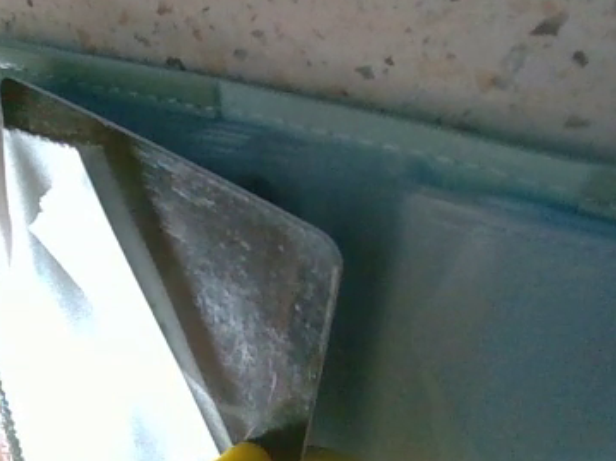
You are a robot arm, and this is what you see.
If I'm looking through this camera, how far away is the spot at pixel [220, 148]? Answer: I'd say 8.8 cm.
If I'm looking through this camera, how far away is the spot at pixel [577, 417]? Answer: I'd say 8.0 cm.
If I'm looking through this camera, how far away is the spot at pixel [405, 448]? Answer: I'd say 9.3 cm.
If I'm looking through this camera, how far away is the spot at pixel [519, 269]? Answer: I'd say 7.6 cm.
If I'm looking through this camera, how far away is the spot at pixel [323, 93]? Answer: I'd say 8.2 cm.
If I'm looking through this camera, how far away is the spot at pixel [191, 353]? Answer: I'd say 9.6 cm.
